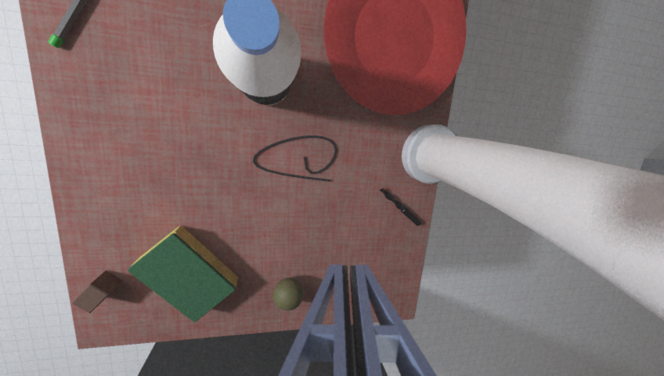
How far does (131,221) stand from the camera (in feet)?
1.15

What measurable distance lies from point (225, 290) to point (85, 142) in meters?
0.25

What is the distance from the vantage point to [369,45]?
13.97 inches

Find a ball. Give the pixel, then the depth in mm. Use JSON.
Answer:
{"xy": [288, 294], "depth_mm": 376}

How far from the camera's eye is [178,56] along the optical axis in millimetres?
317

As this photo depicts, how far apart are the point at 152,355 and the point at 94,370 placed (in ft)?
2.71

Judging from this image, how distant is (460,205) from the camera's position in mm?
1280

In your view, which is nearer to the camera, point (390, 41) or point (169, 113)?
point (169, 113)

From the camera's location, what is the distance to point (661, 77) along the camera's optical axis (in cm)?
134.7

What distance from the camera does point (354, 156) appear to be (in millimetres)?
392

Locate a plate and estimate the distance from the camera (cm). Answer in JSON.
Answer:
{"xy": [395, 50], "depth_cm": 36.4}

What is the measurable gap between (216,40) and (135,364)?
1.49m

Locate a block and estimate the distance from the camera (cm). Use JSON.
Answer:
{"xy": [97, 291], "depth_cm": 32.9}

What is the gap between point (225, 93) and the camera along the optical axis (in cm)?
33.7

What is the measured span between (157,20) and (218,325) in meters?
0.42

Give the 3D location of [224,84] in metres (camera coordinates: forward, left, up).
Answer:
(0.334, 0.137, 0.132)

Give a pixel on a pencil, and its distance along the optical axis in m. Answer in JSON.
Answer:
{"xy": [66, 23], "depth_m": 0.281}

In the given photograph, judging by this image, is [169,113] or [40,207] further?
[40,207]

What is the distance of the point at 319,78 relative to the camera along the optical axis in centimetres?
35.6

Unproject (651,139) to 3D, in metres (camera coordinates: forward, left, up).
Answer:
(1.434, -1.745, 0.263)

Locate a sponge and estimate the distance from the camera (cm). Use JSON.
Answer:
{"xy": [185, 274], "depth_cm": 34.9}

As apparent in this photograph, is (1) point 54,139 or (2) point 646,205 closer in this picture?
(2) point 646,205

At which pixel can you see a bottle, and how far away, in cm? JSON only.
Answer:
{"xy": [257, 38], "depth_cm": 14.8}
